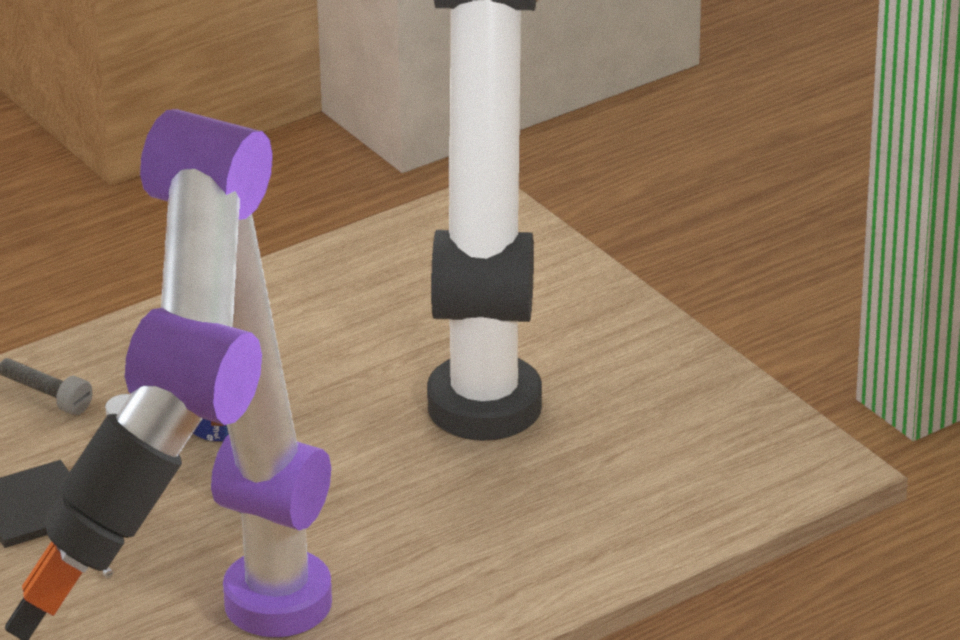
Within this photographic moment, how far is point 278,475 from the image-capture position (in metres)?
3.254

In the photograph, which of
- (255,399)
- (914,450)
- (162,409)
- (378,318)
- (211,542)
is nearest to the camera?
(162,409)

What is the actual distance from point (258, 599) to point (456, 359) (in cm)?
38.2

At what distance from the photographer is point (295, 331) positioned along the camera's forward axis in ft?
12.363

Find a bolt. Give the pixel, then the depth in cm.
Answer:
[64,391], 362.5 cm

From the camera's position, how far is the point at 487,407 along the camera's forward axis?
3.589 meters

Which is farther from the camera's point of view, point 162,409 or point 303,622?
point 303,622

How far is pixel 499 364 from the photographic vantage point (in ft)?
11.739

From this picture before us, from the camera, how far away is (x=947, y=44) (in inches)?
171.71

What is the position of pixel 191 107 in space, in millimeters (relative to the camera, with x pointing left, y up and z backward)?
(427, 314, -5263)

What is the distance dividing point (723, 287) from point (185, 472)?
1591 millimetres

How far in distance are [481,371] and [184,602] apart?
404 millimetres

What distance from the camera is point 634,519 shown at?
3.489 metres

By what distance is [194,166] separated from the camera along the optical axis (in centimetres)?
298.8

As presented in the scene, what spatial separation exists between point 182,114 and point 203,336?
23.9 cm

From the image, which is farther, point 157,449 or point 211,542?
point 211,542

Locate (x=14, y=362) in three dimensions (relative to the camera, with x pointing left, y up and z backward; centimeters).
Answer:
(48.1, -4.4, -367.6)

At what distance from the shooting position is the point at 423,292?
3.827 metres
